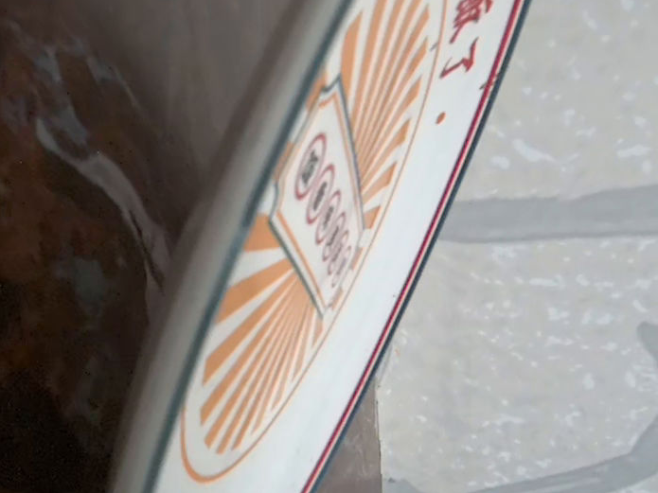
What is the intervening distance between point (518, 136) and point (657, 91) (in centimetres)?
5.1

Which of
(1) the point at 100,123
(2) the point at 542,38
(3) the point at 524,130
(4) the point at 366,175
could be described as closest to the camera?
(1) the point at 100,123

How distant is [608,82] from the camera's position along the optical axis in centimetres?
32.8

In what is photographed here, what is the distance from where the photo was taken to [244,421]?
141mm

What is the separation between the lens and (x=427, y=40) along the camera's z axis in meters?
0.148

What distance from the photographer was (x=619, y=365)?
1.320ft

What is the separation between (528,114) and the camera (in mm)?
340

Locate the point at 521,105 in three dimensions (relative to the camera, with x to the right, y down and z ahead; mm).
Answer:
(80, -60, 338)

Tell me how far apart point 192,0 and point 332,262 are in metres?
0.066

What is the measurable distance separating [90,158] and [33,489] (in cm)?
5.0

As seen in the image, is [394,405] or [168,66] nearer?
[168,66]

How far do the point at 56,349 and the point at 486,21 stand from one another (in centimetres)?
12.5

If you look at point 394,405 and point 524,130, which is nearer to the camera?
point 524,130

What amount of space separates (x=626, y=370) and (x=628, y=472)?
7.2 centimetres

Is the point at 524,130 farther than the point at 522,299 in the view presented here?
No

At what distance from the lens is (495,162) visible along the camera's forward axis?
0.354 meters

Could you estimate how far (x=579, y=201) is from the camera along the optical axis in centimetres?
35.8

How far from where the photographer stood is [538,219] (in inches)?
14.40

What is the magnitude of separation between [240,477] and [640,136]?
0.850 ft

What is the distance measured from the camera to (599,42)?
0.320 meters

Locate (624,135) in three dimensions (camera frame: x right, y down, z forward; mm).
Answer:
(120, -45, 339)

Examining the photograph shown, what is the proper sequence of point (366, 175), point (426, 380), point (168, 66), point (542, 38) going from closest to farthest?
point (168, 66), point (366, 175), point (542, 38), point (426, 380)

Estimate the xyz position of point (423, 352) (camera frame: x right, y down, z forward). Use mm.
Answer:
(50, 60, 421)
